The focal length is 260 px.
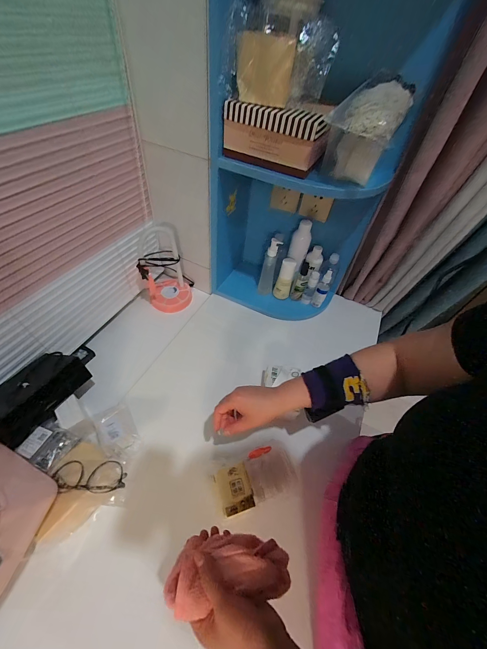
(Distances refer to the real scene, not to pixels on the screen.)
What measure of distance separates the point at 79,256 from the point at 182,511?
1.944ft

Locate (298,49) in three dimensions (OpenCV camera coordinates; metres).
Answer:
(0.089, -0.445, 0.416)

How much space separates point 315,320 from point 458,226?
0.469 m

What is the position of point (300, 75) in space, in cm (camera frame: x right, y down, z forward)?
(9.9, -43.9, 45.3)

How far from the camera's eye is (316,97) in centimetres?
49.6

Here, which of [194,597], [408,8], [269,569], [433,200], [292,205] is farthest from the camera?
[292,205]

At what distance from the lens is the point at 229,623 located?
0.884 ft

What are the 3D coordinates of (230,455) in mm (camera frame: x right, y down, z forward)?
(-28, 289, 570)

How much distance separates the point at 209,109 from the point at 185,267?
0.417m

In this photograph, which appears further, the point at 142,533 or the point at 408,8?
the point at 142,533

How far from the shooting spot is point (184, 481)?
20.78 inches

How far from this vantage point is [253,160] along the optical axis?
54.1cm

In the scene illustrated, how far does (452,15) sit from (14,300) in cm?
89.7

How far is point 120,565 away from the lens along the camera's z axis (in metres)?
0.449

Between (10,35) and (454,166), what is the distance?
772mm

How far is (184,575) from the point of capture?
0.299 meters

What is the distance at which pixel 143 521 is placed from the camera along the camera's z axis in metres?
0.486

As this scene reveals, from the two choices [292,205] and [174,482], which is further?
[292,205]

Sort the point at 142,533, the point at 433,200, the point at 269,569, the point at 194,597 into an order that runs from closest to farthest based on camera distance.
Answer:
1. the point at 194,597
2. the point at 269,569
3. the point at 142,533
4. the point at 433,200

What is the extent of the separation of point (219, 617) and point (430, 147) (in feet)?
2.572

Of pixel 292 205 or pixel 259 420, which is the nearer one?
pixel 259 420

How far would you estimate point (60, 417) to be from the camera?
0.512m

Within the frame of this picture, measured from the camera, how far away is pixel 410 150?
19.56 inches
